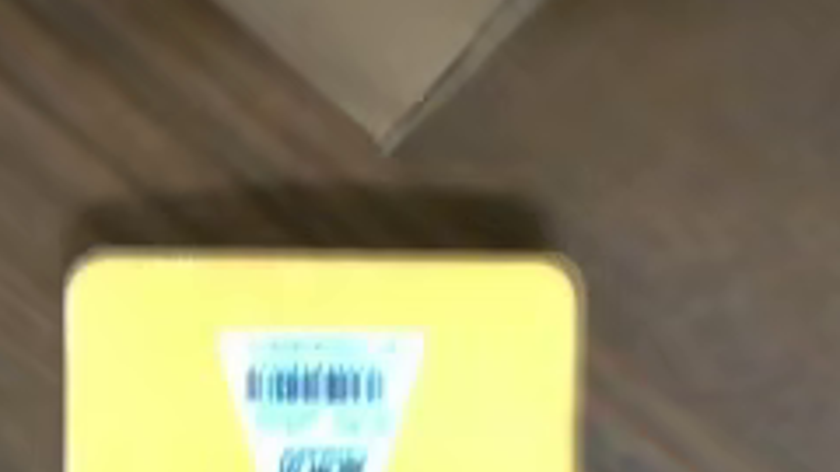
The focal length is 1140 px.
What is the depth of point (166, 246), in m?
0.188
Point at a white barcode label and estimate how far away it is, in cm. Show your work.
Pixel: (316, 382)
Endpoints: (240, 415), (401, 420)
Apparent size = sqrt((401 - 240)^2 + (420 - 415)^2) = 161 px
Physical size ≈ 2.5 cm
Depth = focal length * physical size / apparent size = 1140 * 2.5 / 161 = 17.7 cm
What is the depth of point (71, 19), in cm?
18.8
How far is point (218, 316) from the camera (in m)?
0.175
